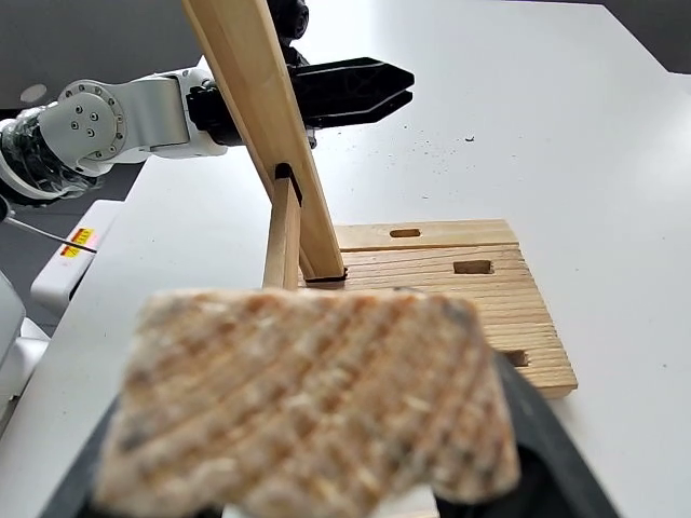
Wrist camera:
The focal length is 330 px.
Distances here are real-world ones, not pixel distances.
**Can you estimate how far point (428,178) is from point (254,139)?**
roughly 264 mm

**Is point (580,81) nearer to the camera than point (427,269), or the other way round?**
point (427,269)

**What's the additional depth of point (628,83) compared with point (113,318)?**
roughly 218 mm

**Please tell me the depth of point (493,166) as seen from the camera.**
roughly 406 mm

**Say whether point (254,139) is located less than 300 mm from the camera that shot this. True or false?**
true

